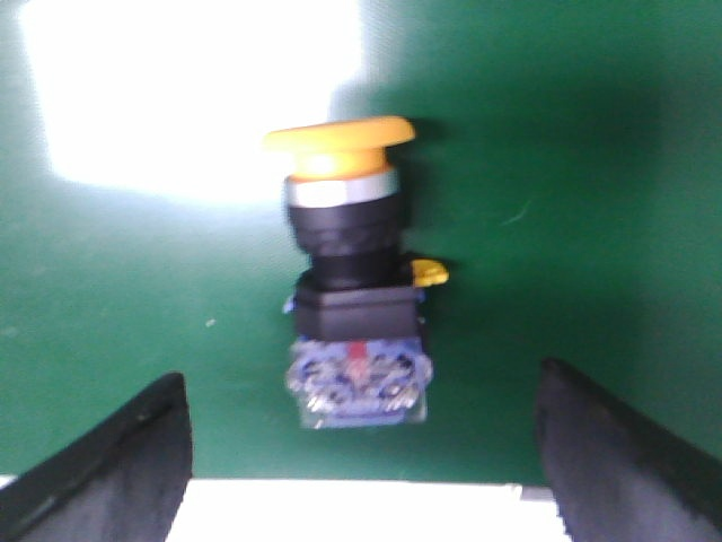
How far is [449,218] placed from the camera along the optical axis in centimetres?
15.9

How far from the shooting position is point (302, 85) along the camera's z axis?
15.2 centimetres

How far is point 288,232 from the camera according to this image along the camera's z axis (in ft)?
0.531

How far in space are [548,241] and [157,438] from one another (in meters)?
0.114

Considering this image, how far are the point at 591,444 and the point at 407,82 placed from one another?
0.101 meters

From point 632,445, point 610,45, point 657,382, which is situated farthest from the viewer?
point 657,382

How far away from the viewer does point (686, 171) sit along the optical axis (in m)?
0.152

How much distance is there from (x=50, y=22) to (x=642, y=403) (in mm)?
201

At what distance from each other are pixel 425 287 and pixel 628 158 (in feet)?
0.214

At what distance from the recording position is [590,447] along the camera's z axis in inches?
3.61

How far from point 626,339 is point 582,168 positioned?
0.052m

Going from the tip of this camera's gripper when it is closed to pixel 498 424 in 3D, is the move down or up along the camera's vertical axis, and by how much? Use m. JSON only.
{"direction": "down", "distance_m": 0.019}

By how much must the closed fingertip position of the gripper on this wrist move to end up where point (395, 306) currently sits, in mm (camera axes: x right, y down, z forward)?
(6, -20, 18)

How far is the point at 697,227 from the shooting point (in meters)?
0.155

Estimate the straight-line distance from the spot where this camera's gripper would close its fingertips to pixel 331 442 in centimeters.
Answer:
6.7

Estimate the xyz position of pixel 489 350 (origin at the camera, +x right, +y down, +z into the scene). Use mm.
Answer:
(39, 28, 167)

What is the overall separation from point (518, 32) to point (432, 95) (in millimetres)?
27

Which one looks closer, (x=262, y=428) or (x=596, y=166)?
(x=596, y=166)

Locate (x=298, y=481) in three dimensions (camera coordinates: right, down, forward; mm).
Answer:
(-19, 73, 182)

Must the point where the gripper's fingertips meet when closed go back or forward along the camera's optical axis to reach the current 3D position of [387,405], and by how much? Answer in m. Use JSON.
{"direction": "forward", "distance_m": 0.025}

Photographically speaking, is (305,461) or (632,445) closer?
(632,445)

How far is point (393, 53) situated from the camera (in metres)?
0.149

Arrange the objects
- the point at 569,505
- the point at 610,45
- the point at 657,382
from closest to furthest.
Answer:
the point at 569,505 < the point at 610,45 < the point at 657,382

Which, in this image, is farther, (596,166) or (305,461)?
(305,461)

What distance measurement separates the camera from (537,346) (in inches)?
6.51

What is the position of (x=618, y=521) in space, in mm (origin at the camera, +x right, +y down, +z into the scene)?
(39, 39, 84)

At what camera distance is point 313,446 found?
17.8 centimetres
